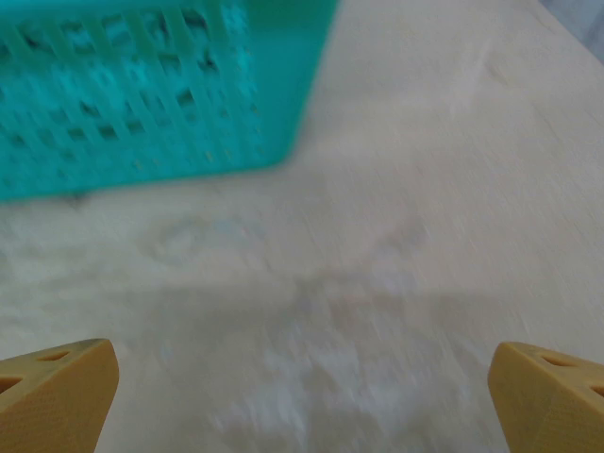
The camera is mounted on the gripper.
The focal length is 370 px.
[INFO] dist the spot at [418, 58] to the spot at [308, 38] (centimetres): 16
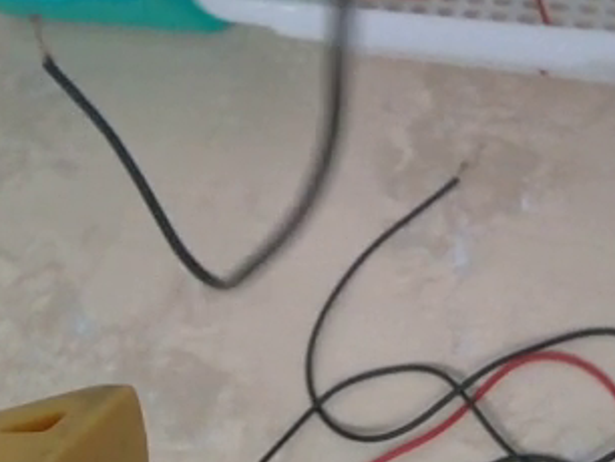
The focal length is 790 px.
[INFO] dist the spot at [354, 35] to the spot at [270, 71] (centimetres): 15
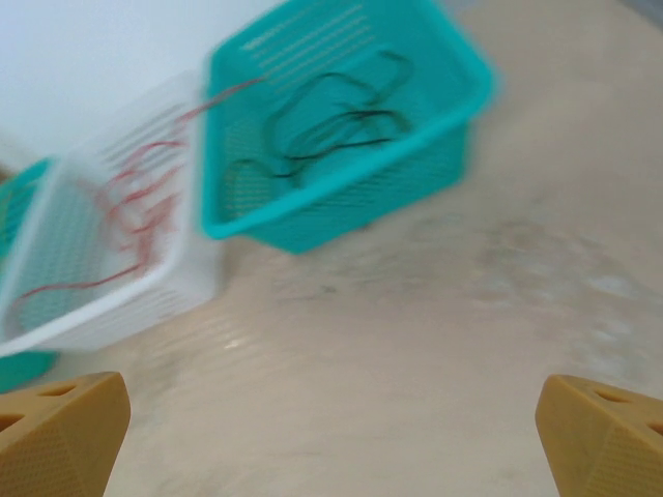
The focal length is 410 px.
[INFO] dist the spot at [422, 299] to the spot at [483, 289] (centimetres): 5
